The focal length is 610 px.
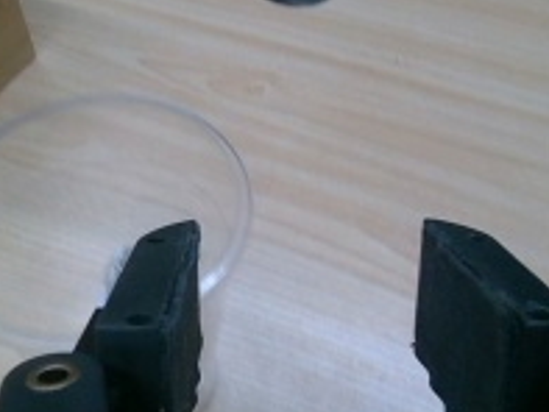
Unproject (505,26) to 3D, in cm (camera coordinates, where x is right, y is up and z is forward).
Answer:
(12.9, 10.0, 34.4)

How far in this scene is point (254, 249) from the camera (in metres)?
0.241

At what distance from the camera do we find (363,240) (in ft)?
0.811

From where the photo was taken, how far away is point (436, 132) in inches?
11.36

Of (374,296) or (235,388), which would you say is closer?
(235,388)

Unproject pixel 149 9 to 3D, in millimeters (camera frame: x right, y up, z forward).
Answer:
(-69, 108, 336)

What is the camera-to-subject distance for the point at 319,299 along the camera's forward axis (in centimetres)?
22.9

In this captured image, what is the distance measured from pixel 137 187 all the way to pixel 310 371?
107 millimetres

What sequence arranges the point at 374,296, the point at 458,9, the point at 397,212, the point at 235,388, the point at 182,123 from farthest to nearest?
the point at 458,9 → the point at 182,123 → the point at 397,212 → the point at 374,296 → the point at 235,388

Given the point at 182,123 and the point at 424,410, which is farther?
the point at 182,123

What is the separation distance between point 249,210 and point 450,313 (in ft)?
0.558

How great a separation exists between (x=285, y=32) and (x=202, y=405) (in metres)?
0.209

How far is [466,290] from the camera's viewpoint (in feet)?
0.268

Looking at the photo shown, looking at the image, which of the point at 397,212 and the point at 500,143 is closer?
the point at 397,212

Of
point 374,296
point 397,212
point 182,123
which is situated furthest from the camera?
point 182,123

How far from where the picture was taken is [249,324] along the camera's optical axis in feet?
0.721

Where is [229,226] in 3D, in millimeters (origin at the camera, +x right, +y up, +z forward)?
(-18, -9, 247)

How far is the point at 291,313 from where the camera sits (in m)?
0.224

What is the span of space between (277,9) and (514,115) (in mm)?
139

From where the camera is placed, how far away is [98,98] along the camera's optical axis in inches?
11.38

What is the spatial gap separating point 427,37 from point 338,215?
0.447 feet

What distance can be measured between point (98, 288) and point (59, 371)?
0.165 m

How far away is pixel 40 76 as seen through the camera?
29.8 centimetres
